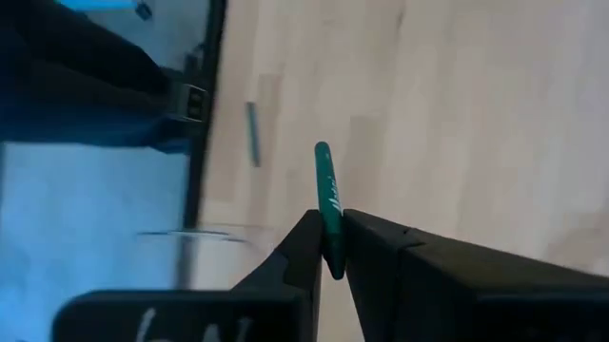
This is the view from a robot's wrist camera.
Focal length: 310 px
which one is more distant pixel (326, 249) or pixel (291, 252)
Pixel (326, 249).
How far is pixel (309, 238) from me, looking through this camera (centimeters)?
7.6 cm.
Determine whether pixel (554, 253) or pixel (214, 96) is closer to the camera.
Pixel (554, 253).
